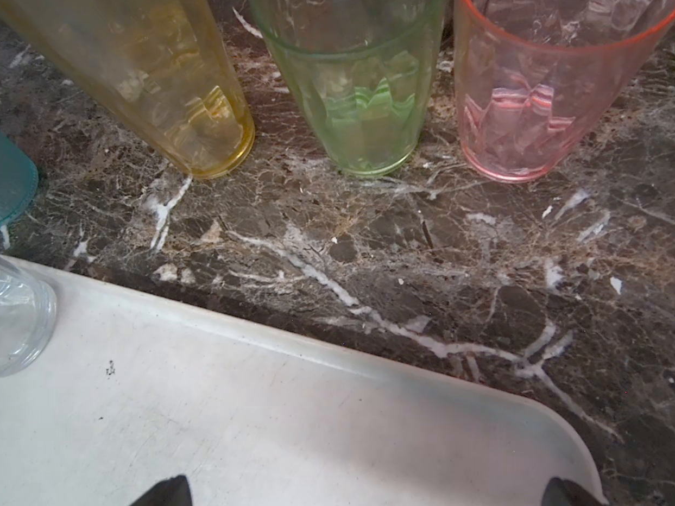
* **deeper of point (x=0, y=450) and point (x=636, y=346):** point (x=0, y=450)
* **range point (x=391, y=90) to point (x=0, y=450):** 0.28 m
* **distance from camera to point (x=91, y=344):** 0.22 m
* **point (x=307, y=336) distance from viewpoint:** 0.19 m
